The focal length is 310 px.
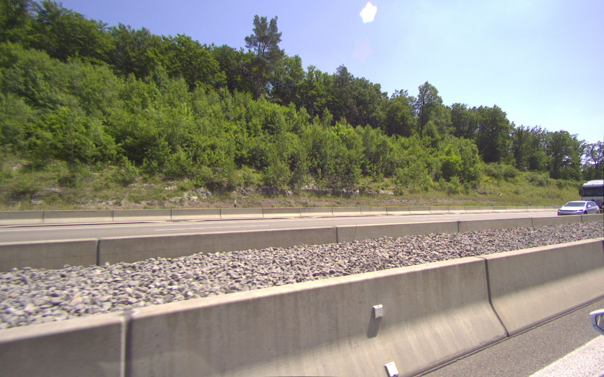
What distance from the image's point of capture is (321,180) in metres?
36.8

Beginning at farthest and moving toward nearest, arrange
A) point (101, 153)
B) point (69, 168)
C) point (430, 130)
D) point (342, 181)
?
point (430, 130) > point (342, 181) > point (101, 153) > point (69, 168)

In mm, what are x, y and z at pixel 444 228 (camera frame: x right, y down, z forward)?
(3184, 822, 7025)

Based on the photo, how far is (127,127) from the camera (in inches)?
1207

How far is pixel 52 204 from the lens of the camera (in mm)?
21109

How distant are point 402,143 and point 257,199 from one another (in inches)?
1349

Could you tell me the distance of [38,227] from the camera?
15.0m

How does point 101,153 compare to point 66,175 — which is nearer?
point 66,175

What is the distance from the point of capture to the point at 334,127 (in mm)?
46650

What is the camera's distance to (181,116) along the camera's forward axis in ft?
112

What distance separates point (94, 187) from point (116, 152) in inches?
270

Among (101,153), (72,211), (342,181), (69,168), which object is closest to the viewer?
(72,211)

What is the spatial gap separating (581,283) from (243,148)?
33.9 m

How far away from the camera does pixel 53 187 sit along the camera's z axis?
23.3 meters

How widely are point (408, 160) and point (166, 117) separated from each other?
35713 millimetres

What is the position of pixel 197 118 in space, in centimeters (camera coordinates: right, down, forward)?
(-1218, -795, 3528)

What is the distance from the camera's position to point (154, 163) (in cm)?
2809

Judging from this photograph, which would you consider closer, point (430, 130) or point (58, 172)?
point (58, 172)

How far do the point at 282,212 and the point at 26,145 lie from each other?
23.0 m

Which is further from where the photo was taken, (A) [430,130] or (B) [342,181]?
(A) [430,130]

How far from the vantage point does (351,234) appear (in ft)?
18.3

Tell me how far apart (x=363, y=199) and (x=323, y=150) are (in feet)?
27.4

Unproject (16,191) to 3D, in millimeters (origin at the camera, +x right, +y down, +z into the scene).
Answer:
(-20601, 74, 22134)
